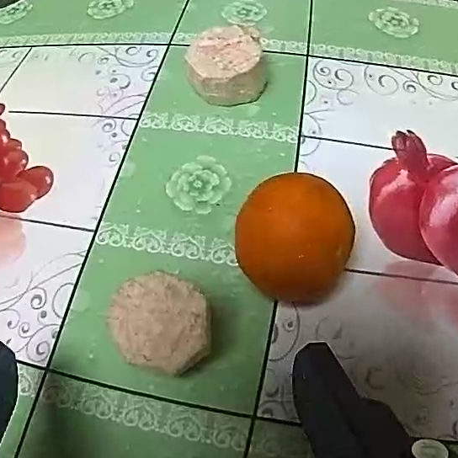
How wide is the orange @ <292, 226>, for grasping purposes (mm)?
30 mm

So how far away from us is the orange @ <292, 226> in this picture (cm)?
12 cm

